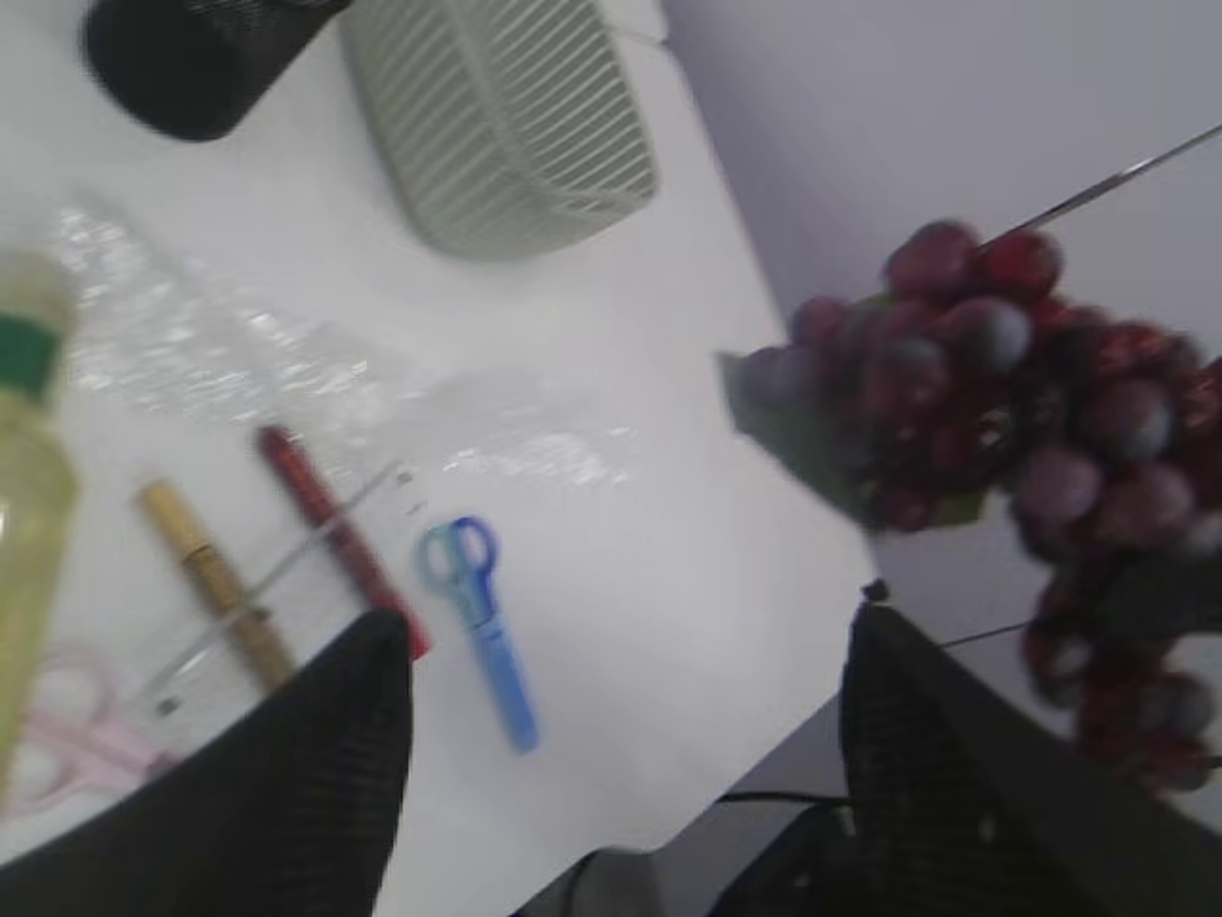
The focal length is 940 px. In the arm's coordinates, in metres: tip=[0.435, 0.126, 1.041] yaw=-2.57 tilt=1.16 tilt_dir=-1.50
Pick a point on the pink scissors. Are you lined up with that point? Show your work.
Pink scissors: at (83, 749)
Spot straight below the gripper: left of the image
Gap right in the image: about 0.035 m
Gap up in the image: about 0.044 m
Image right, in the arm's axes = (cos(yaw), sin(yaw)) = (cos(-2.57), sin(-2.57)) = (-0.841, -0.541)
Image up, in the arm's axes = (-sin(yaw), cos(yaw)) = (0.541, -0.841)
Move = gap right * image right + gap up * image up = 0.035 * (-0.841, -0.541) + 0.044 * (0.541, -0.841) = (-0.006, -0.056) m
Target = tip + move = (0.435, 0.126) + (-0.006, -0.056) = (0.429, 0.070) m
Distance to move = sqrt((-0.006)^2 + (-0.056)^2) = 0.056 m
Lined up (within 0.02 m)? 0.056 >= 0.02, so no
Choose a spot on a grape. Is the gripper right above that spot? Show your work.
Grape: at (1138, 430)
Spot straight below the gripper: left of the image
Gap right in the image: about 0.120 m
Gap up in the image: about 0.079 m
Image right, in the arm's axes = (cos(yaw), sin(yaw)) = (cos(-2.57), sin(-2.57)) = (-0.841, -0.541)
Image up, in the arm's axes = (-sin(yaw), cos(yaw)) = (0.541, -0.841)
Move = gap right * image right + gap up * image up = 0.120 * (-0.841, -0.541) + 0.079 * (0.541, -0.841) = (-0.058, -0.131) m
Target = tip + move = (0.435, 0.126) + (-0.058, -0.131) = (0.377, -0.005) m
Distance to move = sqrt((-0.058)^2 + (-0.131)^2) = 0.143 m
Lined up (within 0.02 m)? 0.143 >= 0.02, so no
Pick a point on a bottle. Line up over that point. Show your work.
Bottle: at (35, 287)
Spot straight below the gripper: left of the image
Gap right in the image: about -0.039 m, ignoring height (the point only appears right of the landing spot because of the viewpoint)
Gap up in the image: about 0.175 m
Image right, in the arm's axes = (cos(yaw), sin(yaw)) = (cos(-2.57), sin(-2.57)) = (-0.841, -0.541)
Image up, in the arm's axes = (-sin(yaw), cos(yaw)) = (0.541, -0.841)
Move = gap right * image right + gap up * image up = -0.039 * (-0.841, -0.541) + 0.175 * (0.541, -0.841) = (0.127, -0.126) m
Target = tip + move = (0.435, 0.126) + (0.127, -0.126) = (0.562, 0.000) m
Distance to move = sqrt(0.127^2 + (-0.126)^2) = 0.179 m
Already lined up (within 0.02 m)? 0.179 >= 0.02, so no
